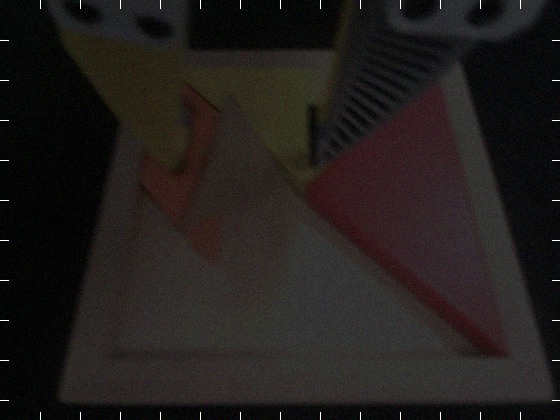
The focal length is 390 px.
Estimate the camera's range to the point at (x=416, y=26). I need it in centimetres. ~7.3 cm
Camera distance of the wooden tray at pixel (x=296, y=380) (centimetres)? ~11.3 cm
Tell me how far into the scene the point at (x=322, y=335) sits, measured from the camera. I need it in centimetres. ~12.3 cm
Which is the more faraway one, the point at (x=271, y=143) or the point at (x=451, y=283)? the point at (x=271, y=143)
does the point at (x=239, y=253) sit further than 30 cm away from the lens nope
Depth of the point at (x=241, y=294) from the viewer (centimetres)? ~12.9 cm
